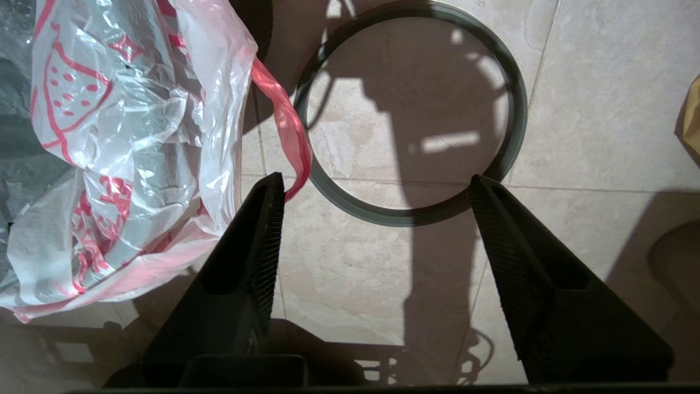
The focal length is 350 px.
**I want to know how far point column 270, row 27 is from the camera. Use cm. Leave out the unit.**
35.7

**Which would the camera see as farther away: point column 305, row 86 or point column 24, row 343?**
point column 24, row 343

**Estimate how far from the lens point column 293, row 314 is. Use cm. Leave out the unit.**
59.5

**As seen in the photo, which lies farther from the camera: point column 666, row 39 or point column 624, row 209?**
point column 624, row 209

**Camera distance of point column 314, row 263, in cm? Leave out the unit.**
52.8

